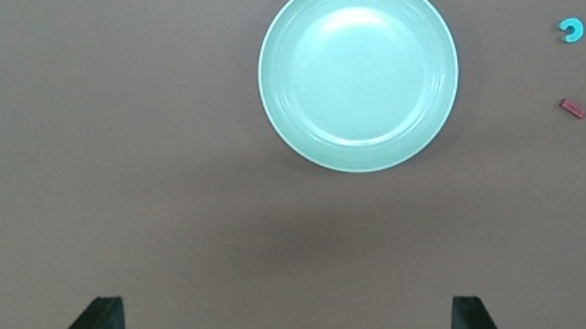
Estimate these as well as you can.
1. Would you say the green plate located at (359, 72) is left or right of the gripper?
right
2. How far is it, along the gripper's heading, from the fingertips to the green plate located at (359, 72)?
approx. 408 mm
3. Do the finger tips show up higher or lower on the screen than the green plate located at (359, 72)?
lower
